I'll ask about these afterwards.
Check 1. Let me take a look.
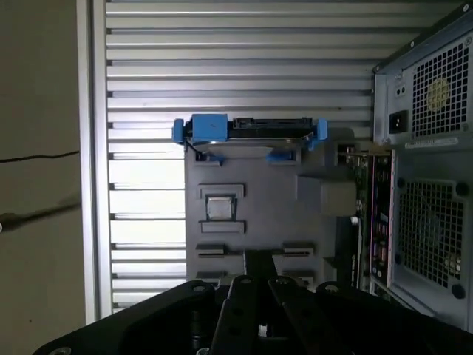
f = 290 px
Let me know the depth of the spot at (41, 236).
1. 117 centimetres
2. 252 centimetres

1.

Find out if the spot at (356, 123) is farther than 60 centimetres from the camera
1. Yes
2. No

2.

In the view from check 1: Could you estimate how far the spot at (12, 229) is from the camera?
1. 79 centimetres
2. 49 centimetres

2.

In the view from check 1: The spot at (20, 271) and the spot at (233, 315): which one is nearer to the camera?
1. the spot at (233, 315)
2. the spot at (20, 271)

1.

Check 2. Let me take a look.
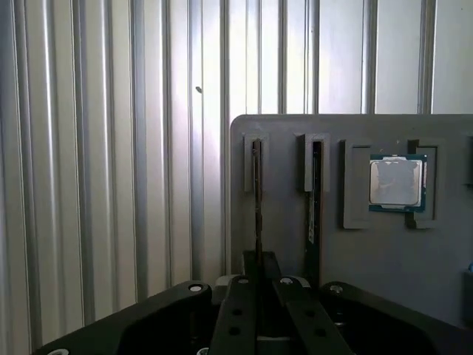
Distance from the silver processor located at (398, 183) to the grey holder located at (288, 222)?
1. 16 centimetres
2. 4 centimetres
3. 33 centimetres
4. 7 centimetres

4.

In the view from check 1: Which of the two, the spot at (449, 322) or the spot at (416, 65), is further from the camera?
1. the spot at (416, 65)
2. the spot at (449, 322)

1.

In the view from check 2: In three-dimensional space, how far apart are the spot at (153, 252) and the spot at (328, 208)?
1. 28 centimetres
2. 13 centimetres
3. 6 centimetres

2.

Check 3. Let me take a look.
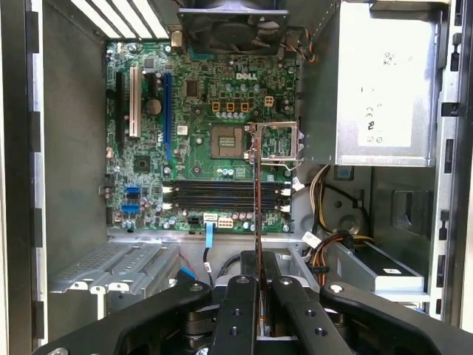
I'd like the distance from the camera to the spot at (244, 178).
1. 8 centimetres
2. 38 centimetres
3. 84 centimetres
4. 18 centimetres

2.

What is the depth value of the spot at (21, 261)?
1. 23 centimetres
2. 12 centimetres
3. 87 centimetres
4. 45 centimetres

1.

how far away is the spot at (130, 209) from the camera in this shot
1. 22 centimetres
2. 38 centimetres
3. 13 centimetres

2.

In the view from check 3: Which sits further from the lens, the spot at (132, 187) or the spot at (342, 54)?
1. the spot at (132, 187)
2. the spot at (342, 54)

1.

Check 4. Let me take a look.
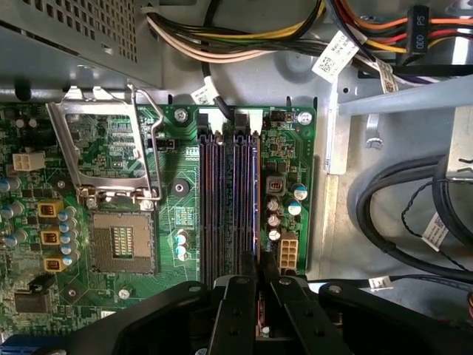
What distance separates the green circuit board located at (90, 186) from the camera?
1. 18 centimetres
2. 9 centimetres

1.

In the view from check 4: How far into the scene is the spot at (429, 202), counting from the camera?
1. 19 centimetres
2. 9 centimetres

1.

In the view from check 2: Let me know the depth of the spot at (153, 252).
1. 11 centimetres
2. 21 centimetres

2.

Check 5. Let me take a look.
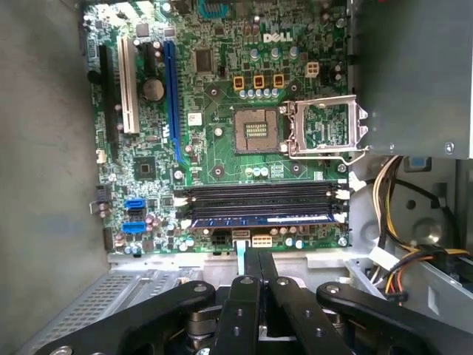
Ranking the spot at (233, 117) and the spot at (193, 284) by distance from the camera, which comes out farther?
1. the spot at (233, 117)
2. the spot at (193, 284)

1.

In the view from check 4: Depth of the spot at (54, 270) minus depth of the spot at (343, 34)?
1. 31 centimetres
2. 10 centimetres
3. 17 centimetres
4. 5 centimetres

4.

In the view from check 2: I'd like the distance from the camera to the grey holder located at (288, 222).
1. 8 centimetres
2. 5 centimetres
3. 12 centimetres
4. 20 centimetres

4.

